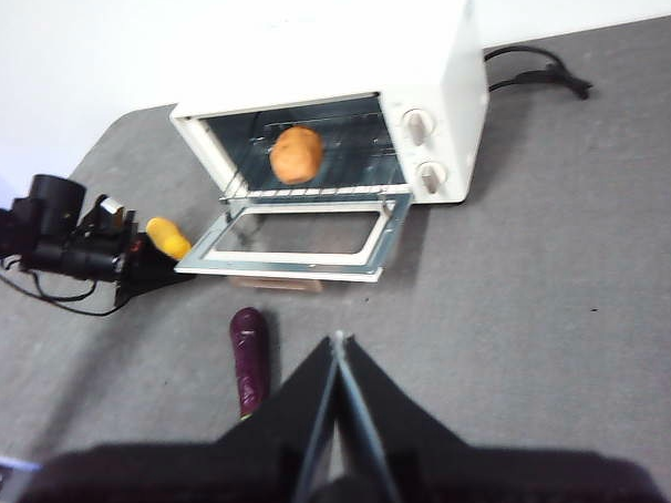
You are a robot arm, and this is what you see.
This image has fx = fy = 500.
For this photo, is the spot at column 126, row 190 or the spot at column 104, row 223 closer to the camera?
That would be the spot at column 104, row 223.
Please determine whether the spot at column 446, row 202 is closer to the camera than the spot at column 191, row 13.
yes
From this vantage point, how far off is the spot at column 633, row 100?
26.1 in from the camera.
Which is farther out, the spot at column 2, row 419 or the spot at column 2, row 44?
the spot at column 2, row 44
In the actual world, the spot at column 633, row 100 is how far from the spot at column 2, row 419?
Straight line: 37.9 in.
